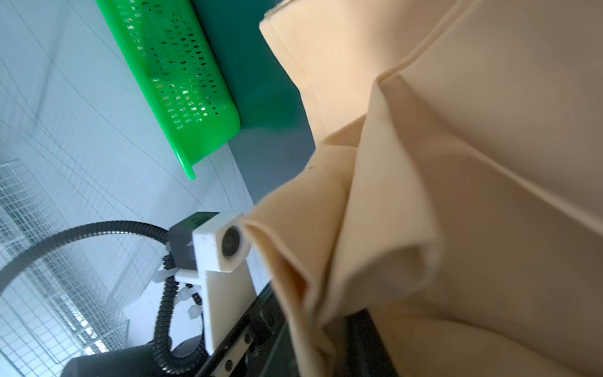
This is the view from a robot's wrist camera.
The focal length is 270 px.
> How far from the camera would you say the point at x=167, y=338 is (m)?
Around 0.217 m.
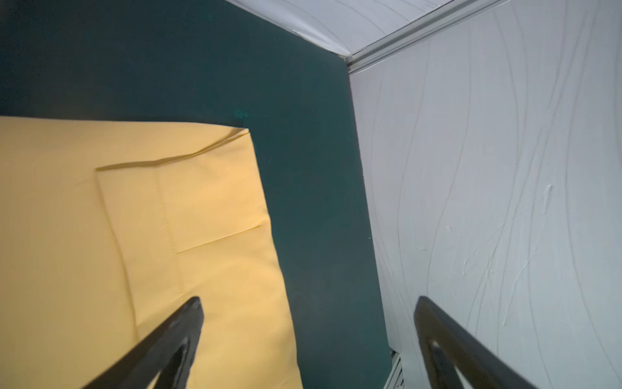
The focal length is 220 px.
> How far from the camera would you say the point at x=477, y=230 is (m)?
Around 0.424 m.
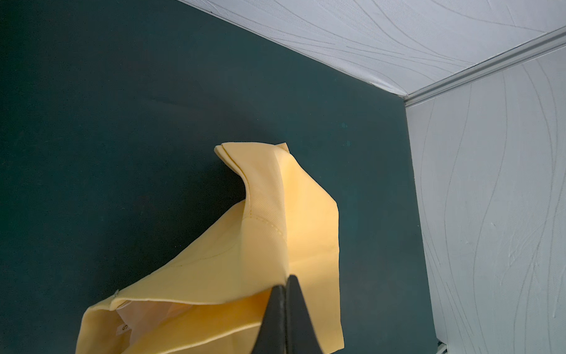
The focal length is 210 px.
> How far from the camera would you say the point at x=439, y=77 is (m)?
Around 0.593 m.
